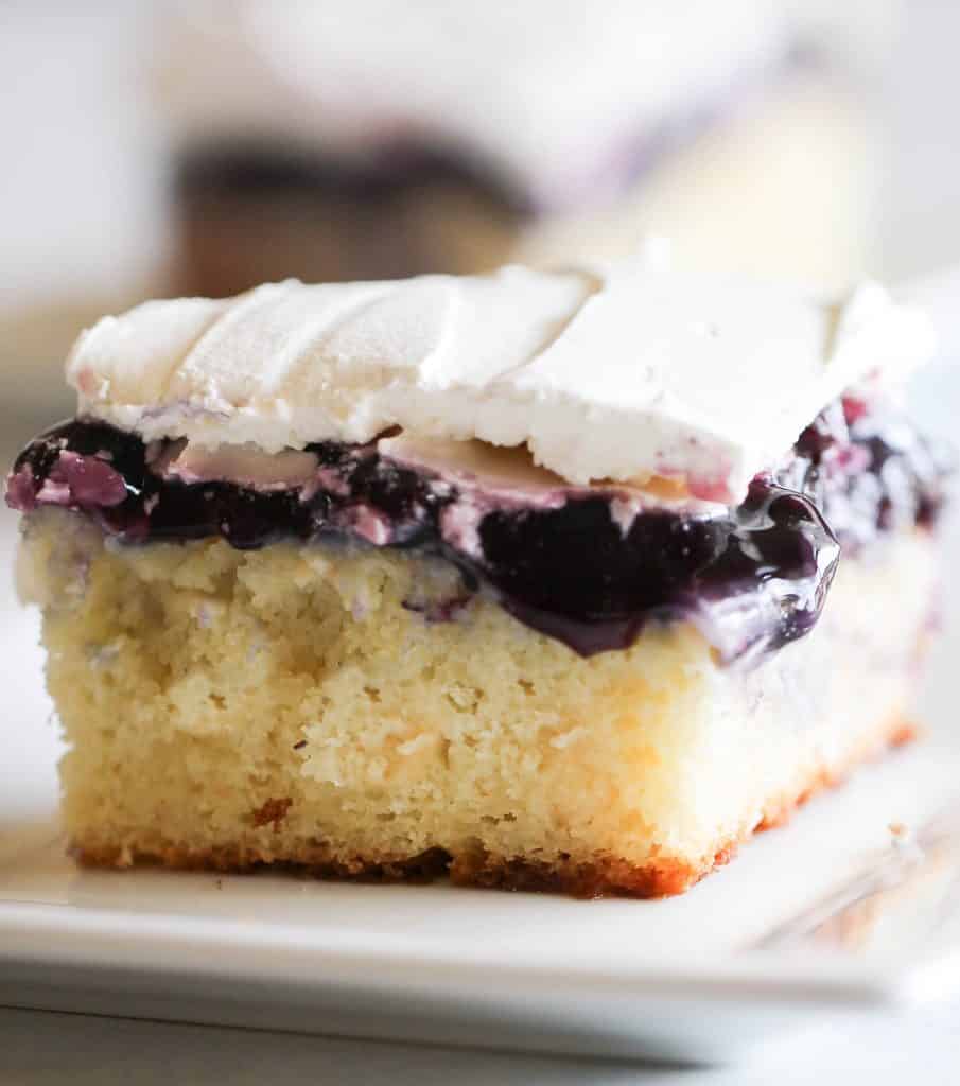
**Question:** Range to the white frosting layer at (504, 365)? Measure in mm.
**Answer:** about 216 millimeters

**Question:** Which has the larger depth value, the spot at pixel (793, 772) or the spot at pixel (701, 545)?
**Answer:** the spot at pixel (793, 772)

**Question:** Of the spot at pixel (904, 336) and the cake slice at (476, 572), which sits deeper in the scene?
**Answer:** the spot at pixel (904, 336)

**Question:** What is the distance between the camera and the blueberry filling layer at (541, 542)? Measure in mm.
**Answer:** about 209 millimeters

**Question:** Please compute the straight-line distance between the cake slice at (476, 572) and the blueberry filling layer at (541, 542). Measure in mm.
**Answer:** about 7 millimeters

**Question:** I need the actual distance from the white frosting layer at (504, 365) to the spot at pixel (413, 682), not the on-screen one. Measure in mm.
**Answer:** about 30 millimeters

